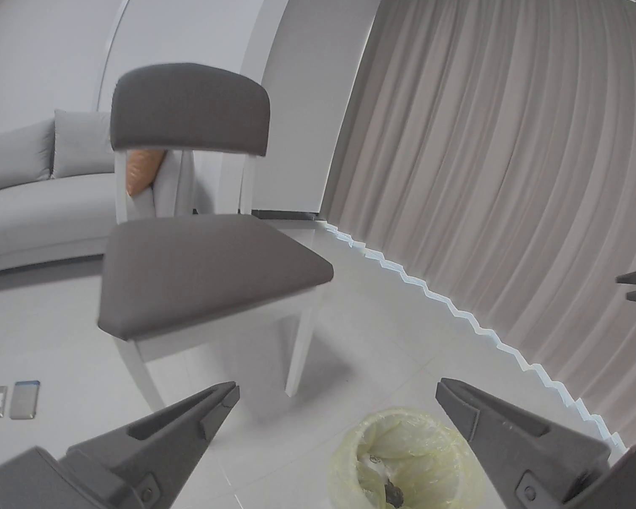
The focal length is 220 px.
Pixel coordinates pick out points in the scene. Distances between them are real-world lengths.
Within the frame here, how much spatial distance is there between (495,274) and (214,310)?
1.479 meters

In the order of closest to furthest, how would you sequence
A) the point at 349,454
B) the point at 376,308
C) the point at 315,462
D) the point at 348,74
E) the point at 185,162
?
the point at 349,454
the point at 315,462
the point at 185,162
the point at 376,308
the point at 348,74

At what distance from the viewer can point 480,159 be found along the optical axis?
3.615 ft

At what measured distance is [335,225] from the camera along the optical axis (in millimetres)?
2165

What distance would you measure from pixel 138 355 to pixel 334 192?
6.891 feet

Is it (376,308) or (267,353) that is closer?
(267,353)

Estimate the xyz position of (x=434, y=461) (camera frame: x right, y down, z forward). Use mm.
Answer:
(230, 411, 288)

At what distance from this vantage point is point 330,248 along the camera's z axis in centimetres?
175.7

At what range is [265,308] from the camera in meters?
0.348

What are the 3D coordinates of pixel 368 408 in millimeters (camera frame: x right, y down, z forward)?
(152, 475, 571)

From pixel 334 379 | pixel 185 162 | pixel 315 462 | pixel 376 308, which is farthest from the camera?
pixel 376 308

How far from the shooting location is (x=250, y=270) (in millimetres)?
339

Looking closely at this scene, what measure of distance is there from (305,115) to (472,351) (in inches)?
84.14

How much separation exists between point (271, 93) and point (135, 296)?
1.865m

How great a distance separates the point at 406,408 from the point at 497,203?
4.309ft

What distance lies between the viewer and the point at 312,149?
1965mm

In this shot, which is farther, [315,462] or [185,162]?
[185,162]

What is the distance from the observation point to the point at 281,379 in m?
0.619

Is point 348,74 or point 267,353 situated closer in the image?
point 267,353

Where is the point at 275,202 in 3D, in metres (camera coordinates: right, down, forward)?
(-0.389, -0.483, 1.996)

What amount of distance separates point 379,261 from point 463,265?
0.661 meters

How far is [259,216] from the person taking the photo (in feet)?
6.469

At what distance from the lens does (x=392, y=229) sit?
65.06 inches
